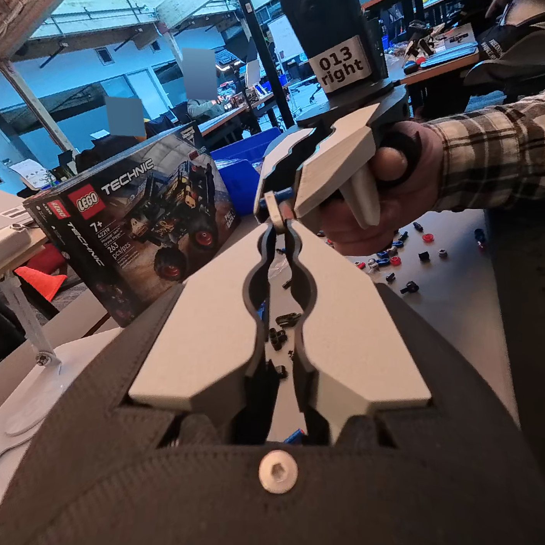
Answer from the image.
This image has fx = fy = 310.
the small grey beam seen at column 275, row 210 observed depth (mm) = 136
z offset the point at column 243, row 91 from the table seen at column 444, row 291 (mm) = 2674
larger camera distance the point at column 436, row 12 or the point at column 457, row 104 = point at column 436, row 12
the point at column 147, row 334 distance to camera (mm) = 80
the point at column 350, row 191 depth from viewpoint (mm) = 164
